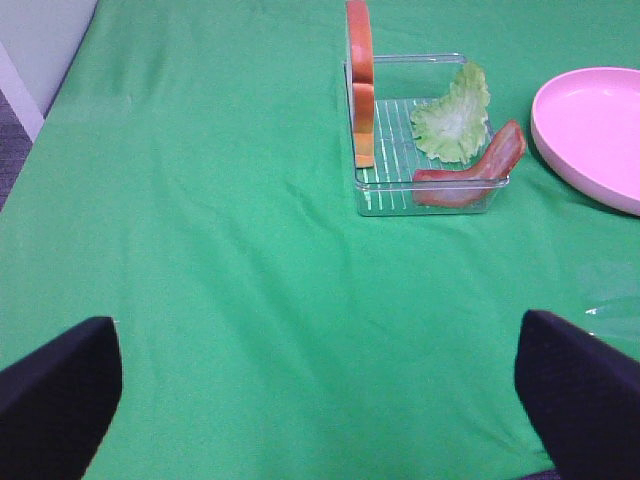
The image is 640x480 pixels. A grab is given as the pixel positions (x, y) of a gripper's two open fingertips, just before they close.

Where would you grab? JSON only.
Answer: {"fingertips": [[463, 167], [540, 175]]}

